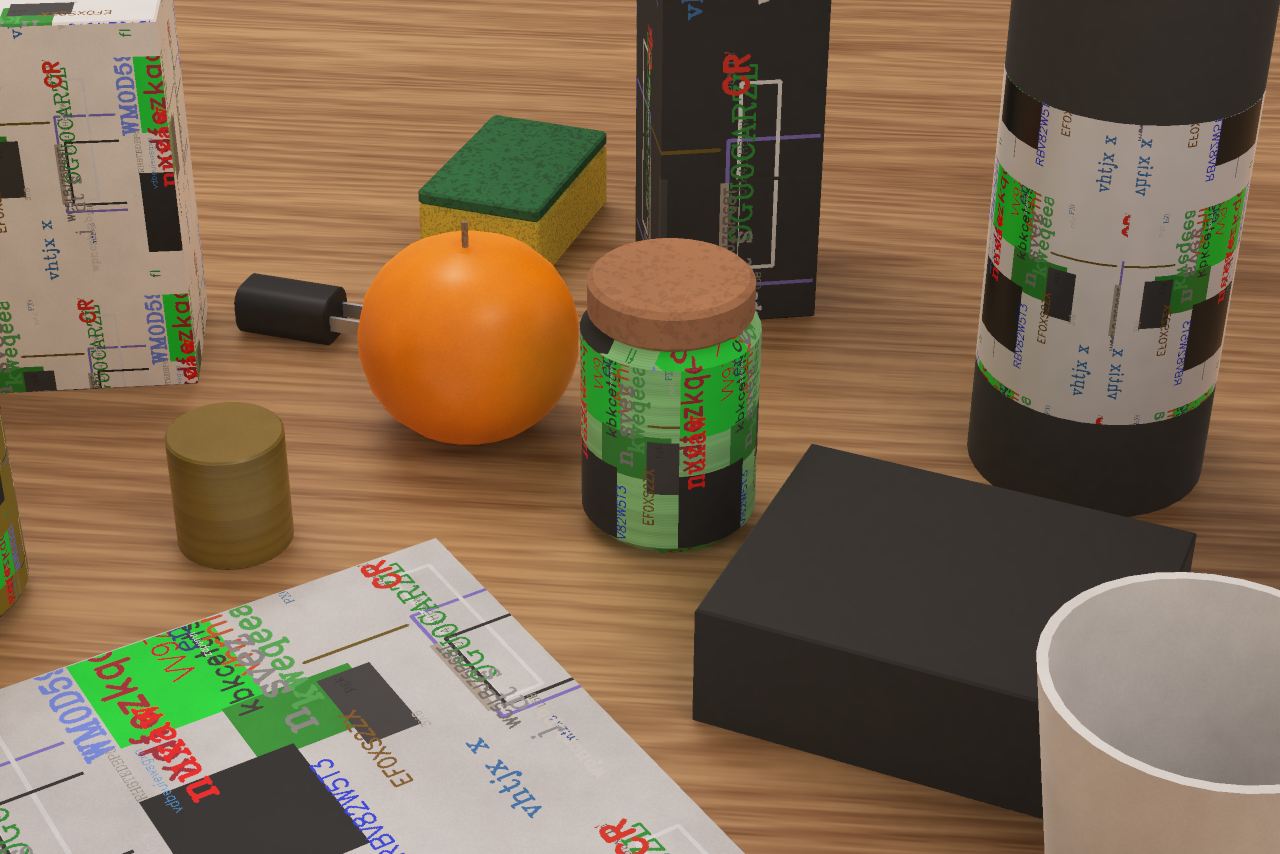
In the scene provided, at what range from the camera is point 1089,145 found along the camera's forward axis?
727 millimetres

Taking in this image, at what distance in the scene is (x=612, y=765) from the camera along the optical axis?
2.242 feet

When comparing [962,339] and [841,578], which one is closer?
[841,578]

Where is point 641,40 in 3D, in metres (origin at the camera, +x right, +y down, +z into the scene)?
(0.001, -0.160, 0.909)

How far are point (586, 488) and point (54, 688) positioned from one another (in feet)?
0.639

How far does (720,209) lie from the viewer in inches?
35.15

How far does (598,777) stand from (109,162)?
1.026 feet

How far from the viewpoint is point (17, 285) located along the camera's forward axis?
2.773ft

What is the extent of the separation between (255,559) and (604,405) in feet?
0.442

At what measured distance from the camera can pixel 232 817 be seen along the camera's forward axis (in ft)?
2.173

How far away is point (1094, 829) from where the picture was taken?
554 millimetres

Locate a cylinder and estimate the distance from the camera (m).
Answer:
[230, 485], 0.751 m

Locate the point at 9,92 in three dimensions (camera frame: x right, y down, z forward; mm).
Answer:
(-230, -122, 804)

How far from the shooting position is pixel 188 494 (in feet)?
2.481

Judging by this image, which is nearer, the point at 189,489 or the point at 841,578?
the point at 841,578

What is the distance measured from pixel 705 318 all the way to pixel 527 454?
0.132 meters

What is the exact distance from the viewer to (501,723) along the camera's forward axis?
700 millimetres

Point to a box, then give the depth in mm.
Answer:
(906, 620), 674 mm

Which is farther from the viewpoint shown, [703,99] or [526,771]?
[703,99]
